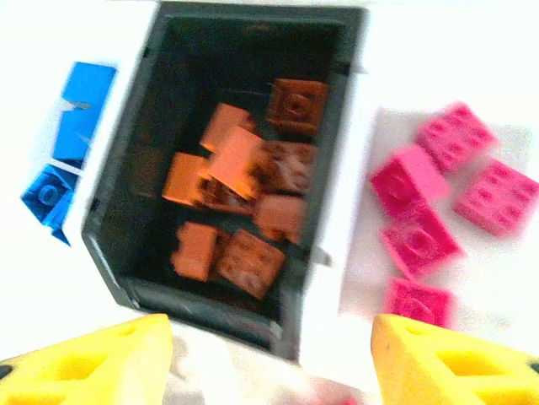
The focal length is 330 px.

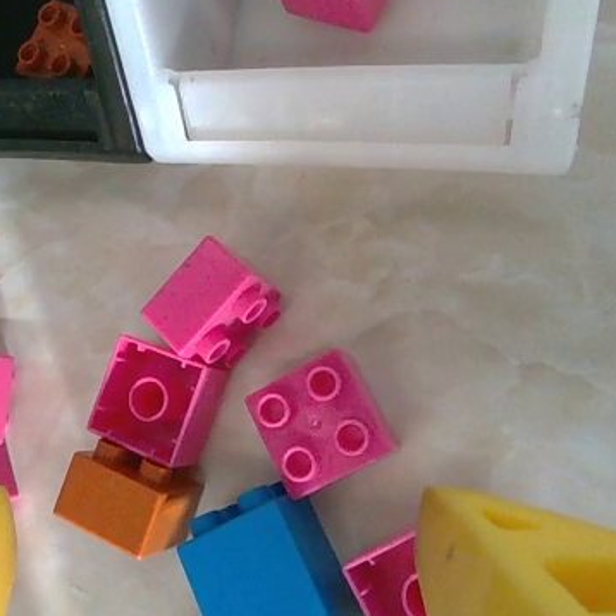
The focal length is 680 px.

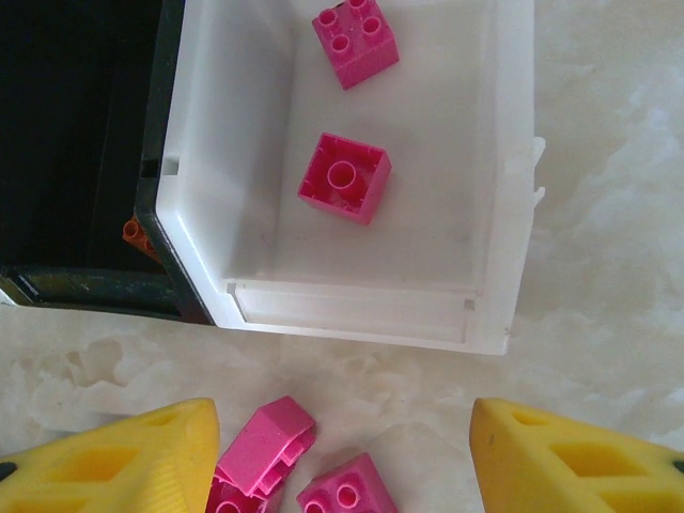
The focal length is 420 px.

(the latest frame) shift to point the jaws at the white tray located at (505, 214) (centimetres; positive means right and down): [+4, -3]
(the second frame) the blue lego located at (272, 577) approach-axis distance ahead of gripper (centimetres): 5
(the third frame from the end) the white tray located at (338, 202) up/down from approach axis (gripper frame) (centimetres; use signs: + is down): -1
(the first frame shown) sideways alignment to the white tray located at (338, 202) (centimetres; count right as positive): +3
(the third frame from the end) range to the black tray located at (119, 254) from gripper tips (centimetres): 13
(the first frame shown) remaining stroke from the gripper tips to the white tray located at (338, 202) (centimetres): 6
